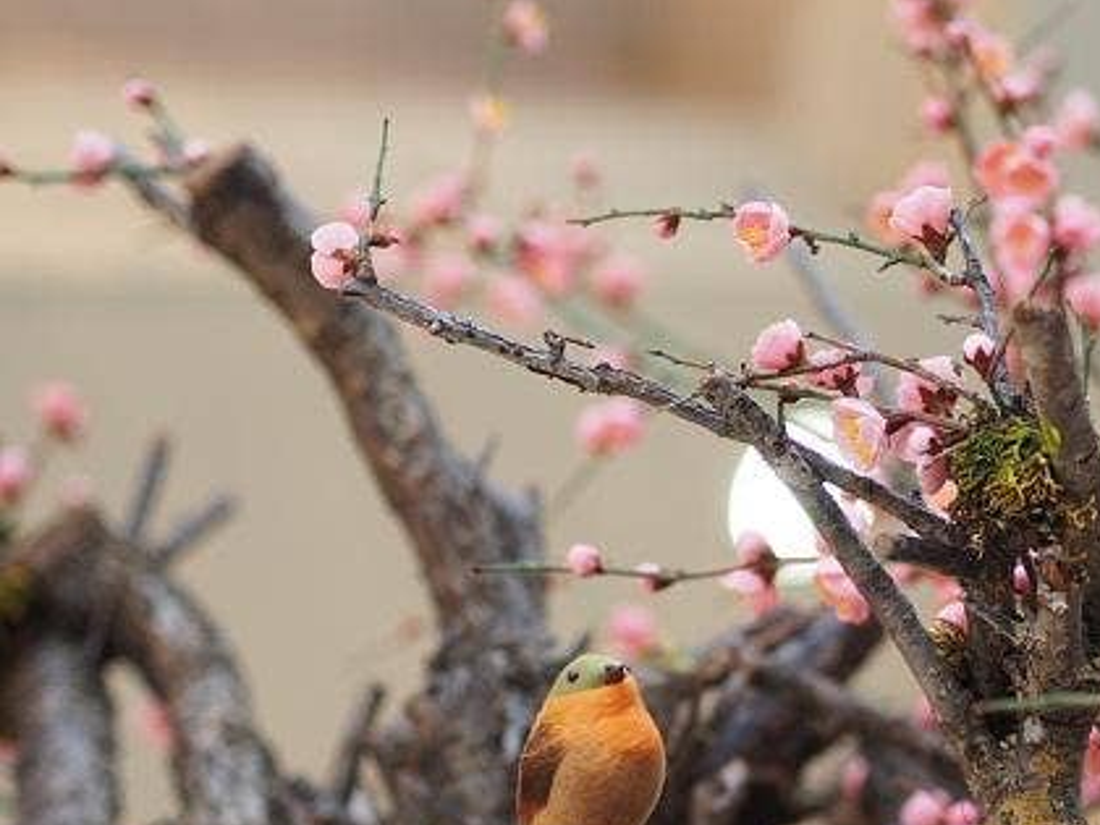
A string stretched from the thick branch at (375, 404) to pixel (1075, 601) would measure 31.2 cm.
Between pixel (53, 700) and the thick branch at (375, 404), the one that comes first in depth is the thick branch at (375, 404).
Seen from the camera, pixel (24, 690) lies at a depth of 104.2 cm.
The distance from the camera to pixel (1075, 601) is 61.6 cm.
The distance of pixel (53, 700) from pixel (24, 690) is about 1.5 cm.
By my estimate, pixel (695, 815) is 83.0 cm from the camera.
